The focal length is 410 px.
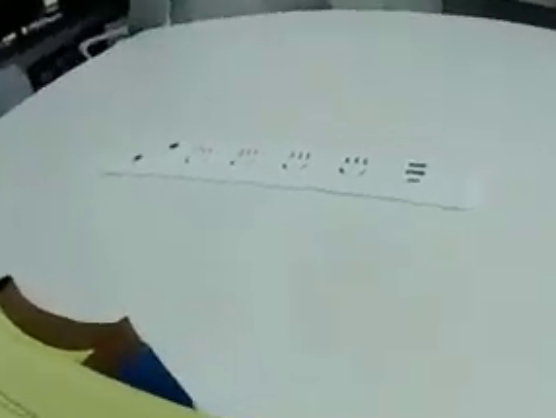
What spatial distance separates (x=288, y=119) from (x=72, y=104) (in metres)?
0.373

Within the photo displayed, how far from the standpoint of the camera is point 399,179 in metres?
0.261

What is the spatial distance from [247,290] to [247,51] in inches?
18.08

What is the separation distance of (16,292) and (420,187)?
0.899 ft

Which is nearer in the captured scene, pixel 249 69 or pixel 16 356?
pixel 16 356

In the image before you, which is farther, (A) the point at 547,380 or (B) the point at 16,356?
(B) the point at 16,356

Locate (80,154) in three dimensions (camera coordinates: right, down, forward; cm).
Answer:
(-20.0, -5.9, 38.1)

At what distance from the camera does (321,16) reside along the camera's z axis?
73.1 cm

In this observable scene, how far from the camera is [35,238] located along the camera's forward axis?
27.8cm

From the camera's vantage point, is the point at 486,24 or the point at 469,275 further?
the point at 486,24

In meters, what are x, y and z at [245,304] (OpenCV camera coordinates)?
(-0.016, 0.047, 0.198)

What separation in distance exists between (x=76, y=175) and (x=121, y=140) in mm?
61

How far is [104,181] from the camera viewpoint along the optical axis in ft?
1.065

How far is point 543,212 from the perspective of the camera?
0.216 m

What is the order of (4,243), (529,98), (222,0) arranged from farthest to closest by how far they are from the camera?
(222,0)
(529,98)
(4,243)

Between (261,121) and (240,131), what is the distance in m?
0.023

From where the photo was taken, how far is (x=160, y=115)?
1.375ft

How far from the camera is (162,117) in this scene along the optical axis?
0.411 m

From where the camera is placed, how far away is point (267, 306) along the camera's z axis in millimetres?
195

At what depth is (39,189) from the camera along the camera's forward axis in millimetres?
341

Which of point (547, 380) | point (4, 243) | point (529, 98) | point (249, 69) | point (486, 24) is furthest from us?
point (486, 24)

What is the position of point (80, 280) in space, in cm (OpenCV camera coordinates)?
(-12.3, 4.2, 23.1)

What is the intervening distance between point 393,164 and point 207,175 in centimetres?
13.4
